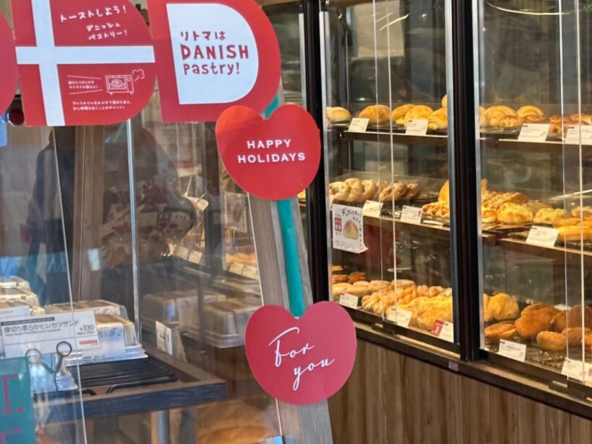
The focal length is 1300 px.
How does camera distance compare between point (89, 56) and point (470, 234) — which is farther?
point (470, 234)

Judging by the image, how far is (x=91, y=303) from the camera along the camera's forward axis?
6.58ft

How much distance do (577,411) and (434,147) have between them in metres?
1.37

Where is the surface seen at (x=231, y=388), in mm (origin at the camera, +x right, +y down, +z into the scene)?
(-100, 261, 2024)

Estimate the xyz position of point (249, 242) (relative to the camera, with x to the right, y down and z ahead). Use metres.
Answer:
(-0.07, 0.03, 2.06)

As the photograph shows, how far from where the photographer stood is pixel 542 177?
4.18 meters

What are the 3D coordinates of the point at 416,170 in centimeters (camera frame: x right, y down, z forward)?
(46, -20, 495)

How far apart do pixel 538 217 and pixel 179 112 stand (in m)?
2.38

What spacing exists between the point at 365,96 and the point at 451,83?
83 centimetres

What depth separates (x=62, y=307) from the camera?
192cm

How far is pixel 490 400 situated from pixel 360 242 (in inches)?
45.7

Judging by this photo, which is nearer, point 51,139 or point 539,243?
point 51,139

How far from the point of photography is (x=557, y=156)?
4.07 m

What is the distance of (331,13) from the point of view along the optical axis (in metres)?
5.21

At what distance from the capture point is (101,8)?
190 centimetres

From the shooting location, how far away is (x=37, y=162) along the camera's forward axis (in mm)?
1961

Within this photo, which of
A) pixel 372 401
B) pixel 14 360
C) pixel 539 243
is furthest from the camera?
pixel 372 401

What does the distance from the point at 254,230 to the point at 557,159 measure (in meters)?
2.23

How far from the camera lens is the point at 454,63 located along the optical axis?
428cm

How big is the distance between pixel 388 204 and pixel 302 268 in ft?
9.67

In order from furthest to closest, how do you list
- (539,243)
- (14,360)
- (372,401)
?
(372,401)
(539,243)
(14,360)

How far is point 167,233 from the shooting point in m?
2.07

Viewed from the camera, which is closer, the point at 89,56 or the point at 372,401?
the point at 89,56
